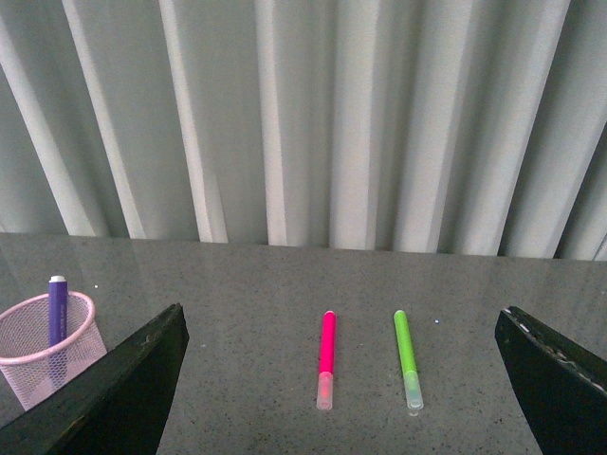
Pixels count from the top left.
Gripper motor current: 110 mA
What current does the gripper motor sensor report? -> The gripper motor current is 110 mA.
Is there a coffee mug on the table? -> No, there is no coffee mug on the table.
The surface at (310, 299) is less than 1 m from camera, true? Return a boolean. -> true
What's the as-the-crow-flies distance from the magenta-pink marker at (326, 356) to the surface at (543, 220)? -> 0.42 m
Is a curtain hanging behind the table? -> Yes, a pale one.
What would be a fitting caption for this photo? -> Colorful markers and a mesh cup sit on a dark tabletop in front of a pale curtain.
